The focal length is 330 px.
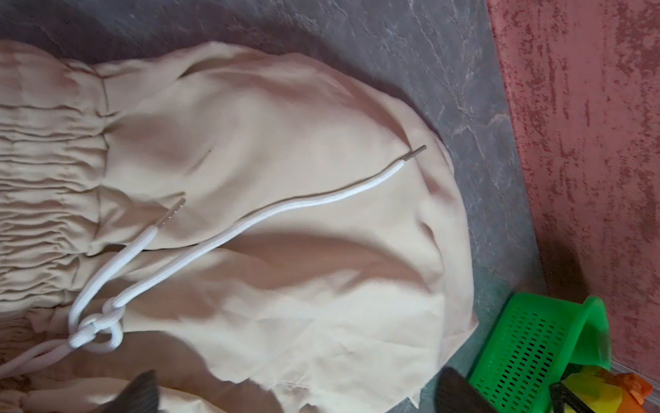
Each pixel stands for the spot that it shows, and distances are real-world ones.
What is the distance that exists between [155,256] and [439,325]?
0.26 m

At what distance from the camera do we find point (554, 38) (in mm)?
359

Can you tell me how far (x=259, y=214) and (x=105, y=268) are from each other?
85mm

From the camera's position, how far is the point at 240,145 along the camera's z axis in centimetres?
17.3

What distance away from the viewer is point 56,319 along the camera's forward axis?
0.15m

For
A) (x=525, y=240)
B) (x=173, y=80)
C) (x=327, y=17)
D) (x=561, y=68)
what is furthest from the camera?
(x=525, y=240)

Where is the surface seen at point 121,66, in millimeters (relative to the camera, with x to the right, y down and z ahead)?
(-90, -56, 133)

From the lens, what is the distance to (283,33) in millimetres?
208

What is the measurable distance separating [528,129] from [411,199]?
0.29m

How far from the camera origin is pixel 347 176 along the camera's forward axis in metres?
0.23

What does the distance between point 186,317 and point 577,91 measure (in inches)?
17.28

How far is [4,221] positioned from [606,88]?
491mm

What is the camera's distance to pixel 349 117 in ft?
0.68

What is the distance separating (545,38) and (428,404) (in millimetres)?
439

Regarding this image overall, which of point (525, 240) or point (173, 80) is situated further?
point (525, 240)

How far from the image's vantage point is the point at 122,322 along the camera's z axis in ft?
0.53

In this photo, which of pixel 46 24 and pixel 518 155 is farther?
pixel 518 155

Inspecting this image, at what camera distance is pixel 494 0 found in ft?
1.18

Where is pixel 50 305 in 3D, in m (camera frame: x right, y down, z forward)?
(-0.135, 0.045, 0.147)

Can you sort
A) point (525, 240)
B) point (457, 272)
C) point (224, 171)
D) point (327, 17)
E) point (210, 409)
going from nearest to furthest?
point (224, 171) < point (210, 409) < point (327, 17) < point (457, 272) < point (525, 240)

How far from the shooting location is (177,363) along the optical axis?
188mm

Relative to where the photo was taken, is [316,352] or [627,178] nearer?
[316,352]

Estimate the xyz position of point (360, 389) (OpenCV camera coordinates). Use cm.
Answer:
(2.5, 15.0, 29.8)
